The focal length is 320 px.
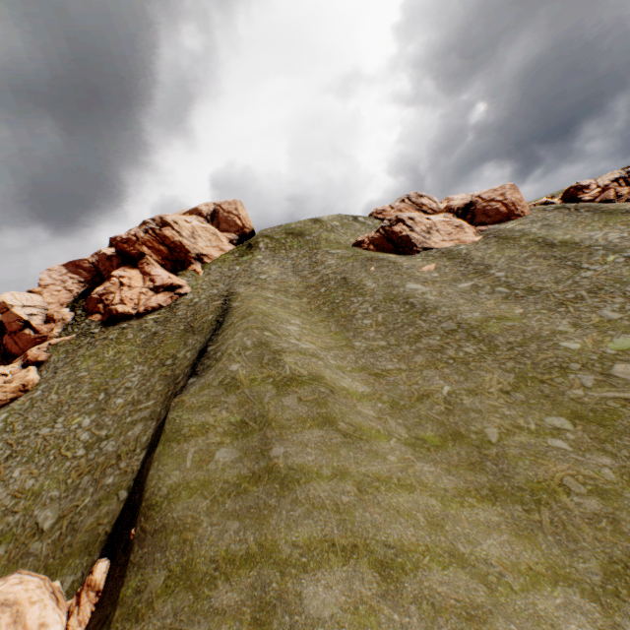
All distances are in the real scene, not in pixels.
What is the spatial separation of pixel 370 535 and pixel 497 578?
4216 mm

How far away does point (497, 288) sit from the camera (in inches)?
1177

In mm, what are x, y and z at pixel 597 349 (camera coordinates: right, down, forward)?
(17752, 2200, 19828)

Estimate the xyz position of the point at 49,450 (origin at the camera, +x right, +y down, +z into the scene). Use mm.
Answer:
(-22884, 11675, 27172)

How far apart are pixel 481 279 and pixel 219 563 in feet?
105

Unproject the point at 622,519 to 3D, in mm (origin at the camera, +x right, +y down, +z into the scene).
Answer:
(11719, 7781, 12000)

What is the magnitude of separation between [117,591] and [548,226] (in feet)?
159

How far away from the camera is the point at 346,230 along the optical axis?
62844 mm

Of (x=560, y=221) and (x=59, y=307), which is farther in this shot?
(x=59, y=307)

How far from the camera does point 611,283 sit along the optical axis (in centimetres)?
2497

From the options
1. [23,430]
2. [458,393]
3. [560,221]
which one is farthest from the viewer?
[560,221]

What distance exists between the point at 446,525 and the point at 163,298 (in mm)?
45587

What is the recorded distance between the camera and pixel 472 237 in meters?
42.8

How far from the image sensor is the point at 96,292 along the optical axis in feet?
157

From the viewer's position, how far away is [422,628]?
8922 millimetres

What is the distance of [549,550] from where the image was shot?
37.7 feet

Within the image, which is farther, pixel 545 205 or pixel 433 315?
pixel 545 205

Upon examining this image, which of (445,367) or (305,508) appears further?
(445,367)

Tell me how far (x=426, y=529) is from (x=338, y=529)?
11.0 feet

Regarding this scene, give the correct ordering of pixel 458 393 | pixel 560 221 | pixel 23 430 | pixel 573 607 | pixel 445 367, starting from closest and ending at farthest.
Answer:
pixel 573 607
pixel 458 393
pixel 445 367
pixel 23 430
pixel 560 221

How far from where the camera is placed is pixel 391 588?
9859mm

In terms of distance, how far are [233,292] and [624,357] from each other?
1483 inches

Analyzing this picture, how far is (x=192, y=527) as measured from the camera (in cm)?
1258
